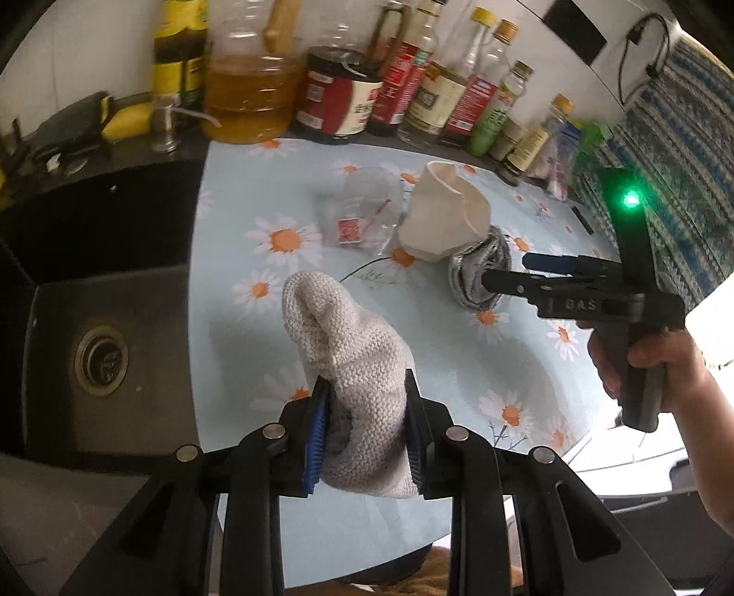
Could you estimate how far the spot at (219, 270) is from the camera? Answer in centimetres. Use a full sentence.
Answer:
The spot at (219, 270) has a depth from the camera of 20.0 centimetres.
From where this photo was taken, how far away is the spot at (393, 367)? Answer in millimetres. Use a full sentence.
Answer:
The camera is separated from the spot at (393, 367) by 104 millimetres.
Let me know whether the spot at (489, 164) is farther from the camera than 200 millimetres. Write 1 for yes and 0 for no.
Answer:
1
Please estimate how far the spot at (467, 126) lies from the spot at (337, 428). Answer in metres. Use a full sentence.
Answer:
The direct distance between the spot at (467, 126) and the spot at (337, 428) works out to 0.480 metres.
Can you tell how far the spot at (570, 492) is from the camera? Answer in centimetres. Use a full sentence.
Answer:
The estimated depth of the spot at (570, 492) from the camera is 4.5 centimetres.
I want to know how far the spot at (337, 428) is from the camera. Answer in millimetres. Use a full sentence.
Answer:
From the lens, the spot at (337, 428) is about 98 millimetres away.
